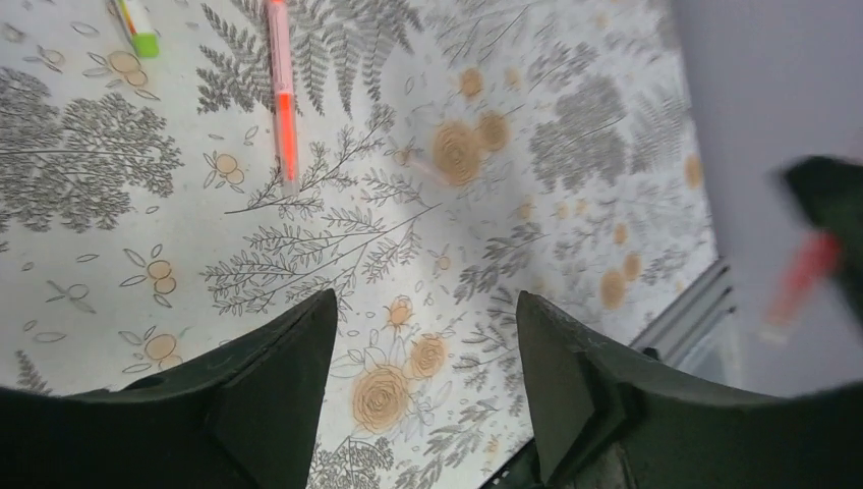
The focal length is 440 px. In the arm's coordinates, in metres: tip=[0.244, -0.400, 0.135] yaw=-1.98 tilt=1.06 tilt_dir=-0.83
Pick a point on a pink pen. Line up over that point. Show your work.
Pink pen: at (280, 33)
Spot straight below the gripper: (300, 289)
Gap right in the picture ≈ -0.018 m
Gap up in the picture ≈ 0.139 m
Picture right, in the arm's axes = (cos(yaw), sin(yaw)) = (cos(-1.98), sin(-1.98)) = (-0.398, -0.917)
Picture up, in the arm's axes = (-sin(yaw), cos(yaw)) = (0.917, -0.398)
Move = gap right × picture right + gap up × picture up = -0.018 × (-0.398, -0.917) + 0.139 × (0.917, -0.398) = (0.135, -0.039) m
Target = tip + move = (0.244, -0.400) + (0.135, -0.039) = (0.379, -0.439) m
Length of the move = √(0.135² + (-0.039)²) = 0.141 m
Lined up before the move (within 0.02 m)? 0.141 ≥ 0.02, so no
